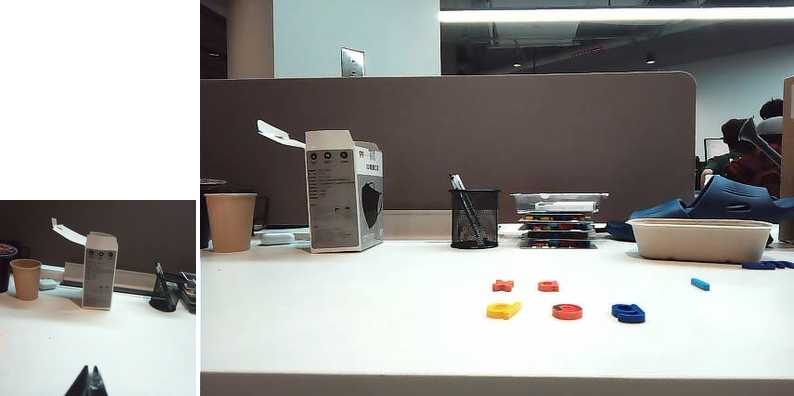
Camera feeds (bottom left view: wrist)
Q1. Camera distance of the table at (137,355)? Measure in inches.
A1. Around 14.3in.

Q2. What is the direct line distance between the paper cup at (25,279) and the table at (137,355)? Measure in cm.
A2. Around 31.9cm.

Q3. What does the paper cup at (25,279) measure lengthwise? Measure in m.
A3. Around 0.110m.

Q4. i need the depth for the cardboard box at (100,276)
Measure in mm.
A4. Around 458mm.

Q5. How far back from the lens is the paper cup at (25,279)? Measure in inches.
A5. Around 18.0in.

